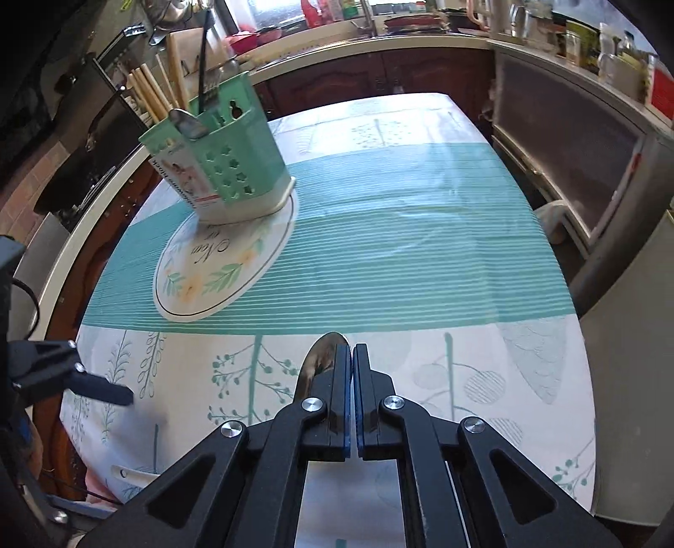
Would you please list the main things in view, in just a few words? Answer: Table, utensil holder, chopsticks, spoon, gripper, kitchen counter
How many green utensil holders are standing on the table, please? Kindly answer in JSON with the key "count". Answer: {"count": 1}
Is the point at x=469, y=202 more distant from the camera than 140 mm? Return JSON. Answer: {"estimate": true}
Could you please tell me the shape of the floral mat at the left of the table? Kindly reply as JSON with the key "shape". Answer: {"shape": "oval"}
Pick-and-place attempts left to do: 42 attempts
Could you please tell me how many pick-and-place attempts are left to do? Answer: There are 42 attempts left to do.
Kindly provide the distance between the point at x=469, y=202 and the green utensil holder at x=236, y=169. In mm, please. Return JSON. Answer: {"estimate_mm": 240}
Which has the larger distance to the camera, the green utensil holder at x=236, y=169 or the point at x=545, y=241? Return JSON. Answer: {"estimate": "green utensil holder at x=236, y=169"}
